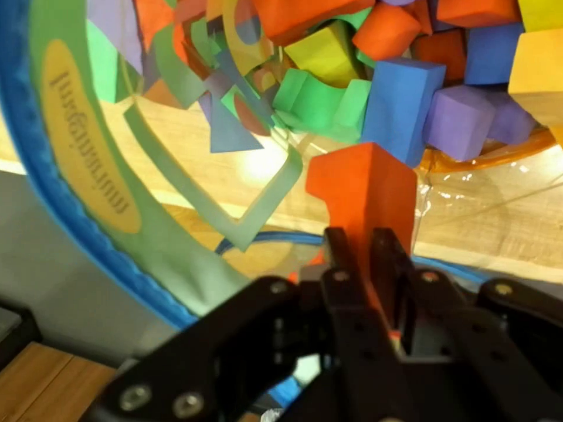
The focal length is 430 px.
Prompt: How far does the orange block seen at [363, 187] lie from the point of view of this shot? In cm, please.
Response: approx. 17.3 cm

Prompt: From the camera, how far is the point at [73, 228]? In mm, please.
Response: approx. 173 mm

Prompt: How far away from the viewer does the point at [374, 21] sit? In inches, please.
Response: approx. 11.4 in

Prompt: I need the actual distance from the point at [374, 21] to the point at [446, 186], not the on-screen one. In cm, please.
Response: approx. 18.7 cm

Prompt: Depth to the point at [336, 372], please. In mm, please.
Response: approx. 89 mm

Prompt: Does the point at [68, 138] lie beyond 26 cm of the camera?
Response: nope

